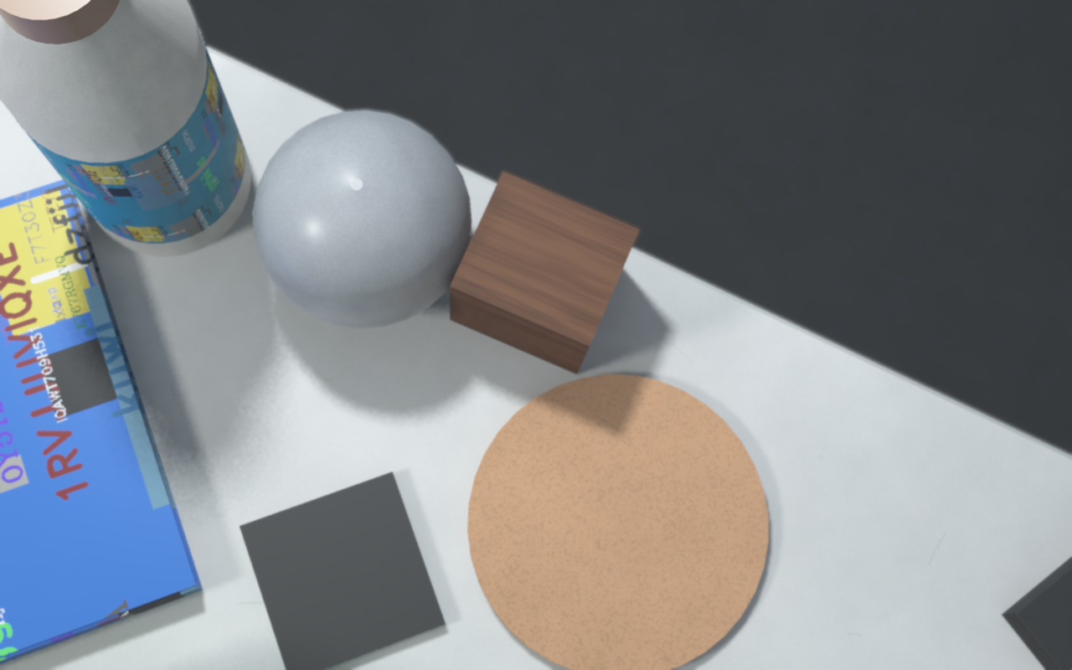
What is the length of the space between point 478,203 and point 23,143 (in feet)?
0.498

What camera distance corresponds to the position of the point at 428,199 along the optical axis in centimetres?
41.2

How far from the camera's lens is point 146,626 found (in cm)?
43.7

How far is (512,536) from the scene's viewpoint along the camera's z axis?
17.58 inches

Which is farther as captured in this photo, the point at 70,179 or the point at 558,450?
the point at 558,450

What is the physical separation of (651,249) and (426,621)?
806 millimetres

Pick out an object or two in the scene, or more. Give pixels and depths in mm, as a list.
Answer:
- coaster (617, 525): 449 mm
- block (539, 272): 427 mm

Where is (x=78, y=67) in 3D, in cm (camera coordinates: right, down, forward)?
(-11.1, -6.5, 34.4)

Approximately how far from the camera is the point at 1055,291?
123.1 cm

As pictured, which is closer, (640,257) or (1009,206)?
(640,257)

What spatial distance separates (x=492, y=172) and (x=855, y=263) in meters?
0.323

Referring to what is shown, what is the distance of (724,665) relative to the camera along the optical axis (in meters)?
0.445

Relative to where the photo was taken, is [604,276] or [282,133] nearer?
[604,276]

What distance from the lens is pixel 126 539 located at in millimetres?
432

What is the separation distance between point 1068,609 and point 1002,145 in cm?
88.9

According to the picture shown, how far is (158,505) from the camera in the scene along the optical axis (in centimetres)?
43.5

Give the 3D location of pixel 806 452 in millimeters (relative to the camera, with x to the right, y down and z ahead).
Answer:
(88, 38, 462)

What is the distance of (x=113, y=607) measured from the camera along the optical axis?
1.401 feet
